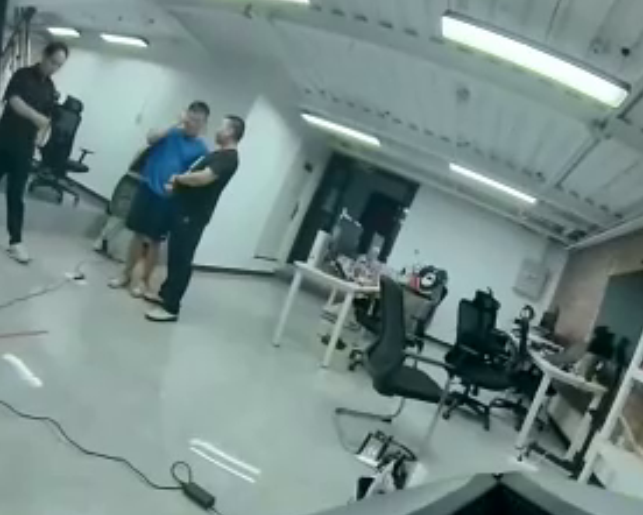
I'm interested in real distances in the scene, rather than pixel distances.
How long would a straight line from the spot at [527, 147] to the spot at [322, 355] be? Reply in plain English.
Around 2.97 m, point to point.

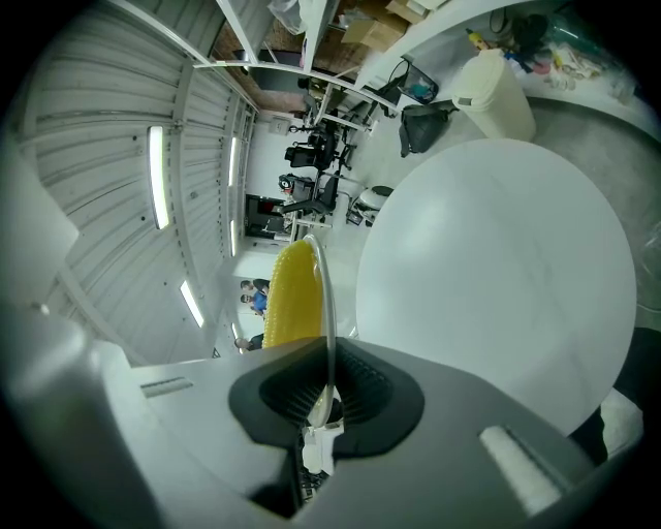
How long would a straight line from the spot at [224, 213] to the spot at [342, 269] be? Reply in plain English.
Around 3.72 m, point to point.

